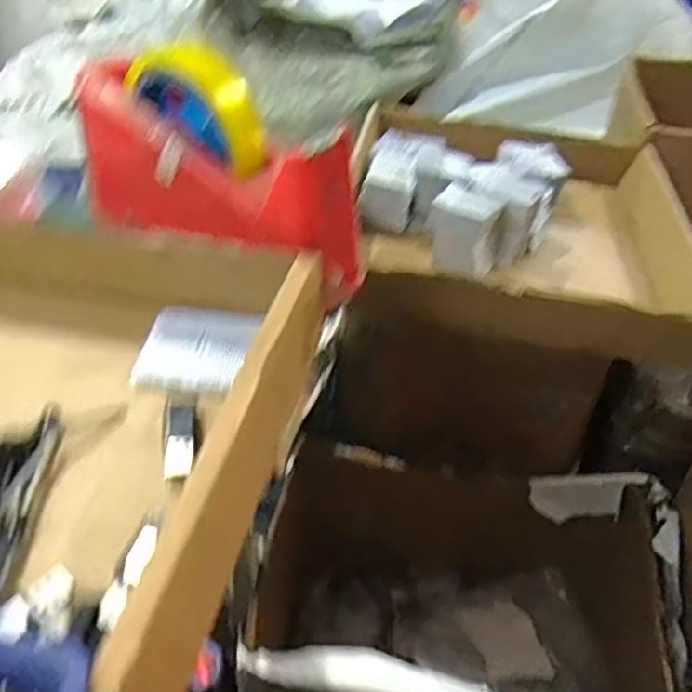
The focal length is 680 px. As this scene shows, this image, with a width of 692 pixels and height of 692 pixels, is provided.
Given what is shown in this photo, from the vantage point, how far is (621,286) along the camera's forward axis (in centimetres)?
71.4

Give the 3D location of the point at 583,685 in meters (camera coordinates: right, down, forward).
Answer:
(0.265, 0.378, 0.759)

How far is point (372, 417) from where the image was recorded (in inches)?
33.04

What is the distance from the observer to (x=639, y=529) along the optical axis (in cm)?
79.1

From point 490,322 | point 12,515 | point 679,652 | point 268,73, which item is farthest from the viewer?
point 268,73

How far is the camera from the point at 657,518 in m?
0.780

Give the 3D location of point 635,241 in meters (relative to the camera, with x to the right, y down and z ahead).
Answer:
(0.323, -0.117, 0.759)

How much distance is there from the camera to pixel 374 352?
0.794 metres

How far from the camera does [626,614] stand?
0.797 m

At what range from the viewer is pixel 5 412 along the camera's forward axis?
0.340 m

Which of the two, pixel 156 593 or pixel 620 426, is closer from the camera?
pixel 156 593

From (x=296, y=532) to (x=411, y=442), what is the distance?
10.21 inches

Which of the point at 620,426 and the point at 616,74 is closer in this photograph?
the point at 620,426

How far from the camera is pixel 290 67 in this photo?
120.1 centimetres

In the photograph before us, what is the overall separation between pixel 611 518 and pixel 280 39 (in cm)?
97.1

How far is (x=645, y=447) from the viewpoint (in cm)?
82.5

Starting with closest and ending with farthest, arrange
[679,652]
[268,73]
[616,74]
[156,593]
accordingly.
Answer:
[156,593] → [679,652] → [616,74] → [268,73]

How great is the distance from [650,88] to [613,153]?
305 mm

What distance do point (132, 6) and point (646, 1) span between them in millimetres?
1027

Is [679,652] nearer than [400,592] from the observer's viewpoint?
Yes

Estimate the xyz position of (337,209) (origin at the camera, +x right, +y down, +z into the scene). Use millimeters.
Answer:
(-5, -75, 376)

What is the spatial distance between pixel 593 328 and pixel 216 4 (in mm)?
993

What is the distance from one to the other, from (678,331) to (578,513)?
31.1cm
